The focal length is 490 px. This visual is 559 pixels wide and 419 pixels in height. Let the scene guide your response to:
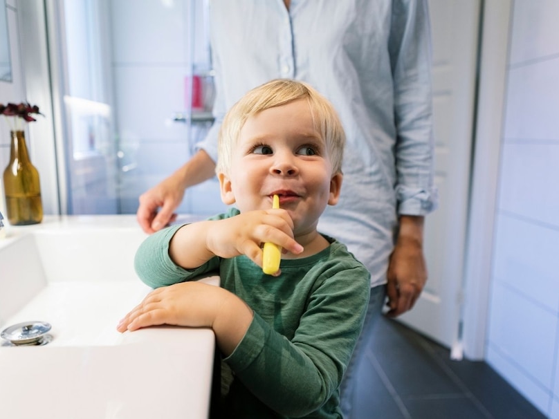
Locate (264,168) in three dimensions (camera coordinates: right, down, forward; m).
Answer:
(-0.02, -0.05, 0.61)

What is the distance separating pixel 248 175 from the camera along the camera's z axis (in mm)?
615

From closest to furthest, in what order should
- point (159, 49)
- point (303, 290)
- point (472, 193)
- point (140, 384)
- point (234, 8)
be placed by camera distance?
point (140, 384) → point (303, 290) → point (234, 8) → point (159, 49) → point (472, 193)

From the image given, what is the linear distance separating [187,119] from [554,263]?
1251mm

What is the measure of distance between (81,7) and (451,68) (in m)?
1.49

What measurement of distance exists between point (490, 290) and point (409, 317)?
1.65ft

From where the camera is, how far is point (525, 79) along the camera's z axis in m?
1.76

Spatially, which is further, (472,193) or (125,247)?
(472,193)

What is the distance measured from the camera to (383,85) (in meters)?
0.89

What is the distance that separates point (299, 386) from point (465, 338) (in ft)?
6.10

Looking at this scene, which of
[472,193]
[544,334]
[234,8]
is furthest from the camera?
[472,193]

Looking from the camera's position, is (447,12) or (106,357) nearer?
(106,357)

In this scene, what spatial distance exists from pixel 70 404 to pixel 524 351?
5.97 ft

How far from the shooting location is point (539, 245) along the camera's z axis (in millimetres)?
1693

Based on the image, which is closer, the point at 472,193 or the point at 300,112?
the point at 300,112

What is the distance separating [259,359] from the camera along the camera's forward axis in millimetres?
505

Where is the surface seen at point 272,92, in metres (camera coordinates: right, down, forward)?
(-0.01, -0.15, 0.63)

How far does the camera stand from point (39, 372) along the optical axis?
0.40m

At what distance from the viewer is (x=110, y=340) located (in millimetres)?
734

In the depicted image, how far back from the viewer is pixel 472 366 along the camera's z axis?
2.06m

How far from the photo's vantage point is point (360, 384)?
189 cm

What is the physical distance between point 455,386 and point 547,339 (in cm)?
40

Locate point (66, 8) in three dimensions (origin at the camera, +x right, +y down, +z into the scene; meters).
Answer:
(-0.53, -0.50, 1.23)
